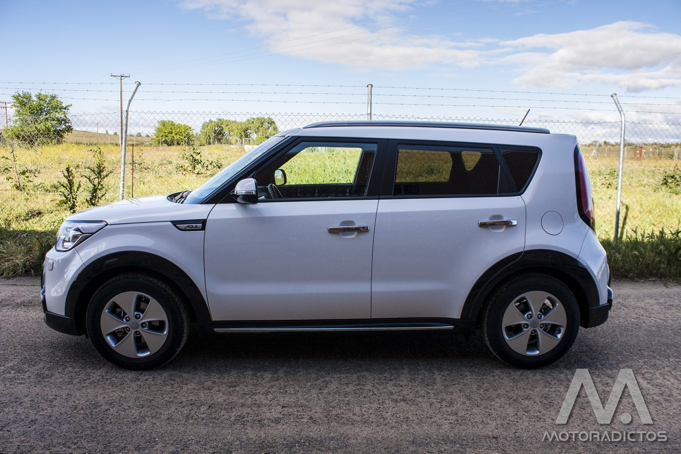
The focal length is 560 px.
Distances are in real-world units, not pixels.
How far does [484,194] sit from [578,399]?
1487 millimetres

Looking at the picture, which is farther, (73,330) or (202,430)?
(73,330)

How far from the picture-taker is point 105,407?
3359 mm

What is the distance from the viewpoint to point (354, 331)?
3959 millimetres

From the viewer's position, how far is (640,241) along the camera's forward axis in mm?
7781

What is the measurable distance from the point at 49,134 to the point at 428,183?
473 inches

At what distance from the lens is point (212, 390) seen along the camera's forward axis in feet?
11.9

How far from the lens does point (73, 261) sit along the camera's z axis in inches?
151

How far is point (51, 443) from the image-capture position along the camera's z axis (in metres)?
2.92

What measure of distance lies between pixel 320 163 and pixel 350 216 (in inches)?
28.8

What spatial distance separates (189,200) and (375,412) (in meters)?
1.98

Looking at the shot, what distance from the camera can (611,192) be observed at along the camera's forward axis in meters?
16.0

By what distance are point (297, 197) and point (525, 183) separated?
5.39 feet

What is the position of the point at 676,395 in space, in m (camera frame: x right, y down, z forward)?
(2.20, 1.10, 3.63)

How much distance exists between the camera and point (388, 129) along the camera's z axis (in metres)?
4.07

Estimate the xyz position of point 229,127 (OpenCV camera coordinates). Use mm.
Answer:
(-2148, -1927, 10750)

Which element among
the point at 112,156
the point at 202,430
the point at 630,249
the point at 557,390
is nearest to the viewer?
the point at 202,430

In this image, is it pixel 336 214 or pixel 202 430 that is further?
pixel 336 214

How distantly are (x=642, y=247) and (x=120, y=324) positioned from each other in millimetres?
6716

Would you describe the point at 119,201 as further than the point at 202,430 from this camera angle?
Yes

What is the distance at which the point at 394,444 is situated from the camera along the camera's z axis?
2936 millimetres

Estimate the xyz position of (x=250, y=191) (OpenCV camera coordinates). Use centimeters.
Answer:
(-60, -23, 371)

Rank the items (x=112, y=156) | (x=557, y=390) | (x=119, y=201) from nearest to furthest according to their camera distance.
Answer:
(x=557, y=390), (x=119, y=201), (x=112, y=156)
